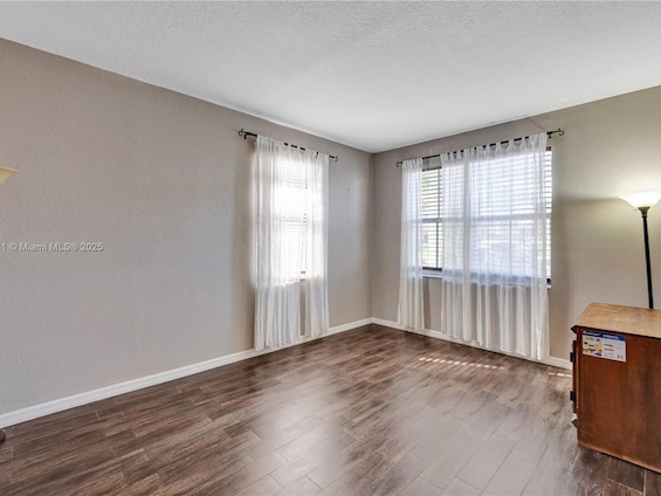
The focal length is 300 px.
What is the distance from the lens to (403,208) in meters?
4.45

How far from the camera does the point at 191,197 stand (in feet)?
9.80

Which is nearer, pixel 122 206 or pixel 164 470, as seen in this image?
pixel 164 470

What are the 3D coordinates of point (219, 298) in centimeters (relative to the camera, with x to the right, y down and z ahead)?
(-117, 54, 319)

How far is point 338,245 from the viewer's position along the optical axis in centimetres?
445

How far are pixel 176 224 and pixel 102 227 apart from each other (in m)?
0.57

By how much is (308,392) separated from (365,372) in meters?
0.69

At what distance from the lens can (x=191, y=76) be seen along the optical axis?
261cm

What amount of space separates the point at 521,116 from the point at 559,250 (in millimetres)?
1532

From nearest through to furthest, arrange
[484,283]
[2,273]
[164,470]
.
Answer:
[164,470], [2,273], [484,283]

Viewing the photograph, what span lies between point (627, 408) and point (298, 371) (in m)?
2.45

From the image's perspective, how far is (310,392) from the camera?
8.68 feet

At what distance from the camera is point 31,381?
220 cm

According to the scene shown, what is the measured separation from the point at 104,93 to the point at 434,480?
3614mm

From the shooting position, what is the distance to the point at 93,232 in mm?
2453

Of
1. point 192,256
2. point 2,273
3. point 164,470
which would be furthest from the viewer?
point 192,256

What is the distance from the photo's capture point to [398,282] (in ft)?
15.2

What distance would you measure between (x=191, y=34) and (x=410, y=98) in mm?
1978

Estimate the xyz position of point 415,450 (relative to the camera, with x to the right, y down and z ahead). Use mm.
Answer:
(530, 1263, 1902)

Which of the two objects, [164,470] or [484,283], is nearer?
[164,470]

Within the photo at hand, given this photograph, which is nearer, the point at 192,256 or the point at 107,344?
the point at 107,344

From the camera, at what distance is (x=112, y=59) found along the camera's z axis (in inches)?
92.5

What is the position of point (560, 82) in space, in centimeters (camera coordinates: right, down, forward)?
(201, -145, 269)
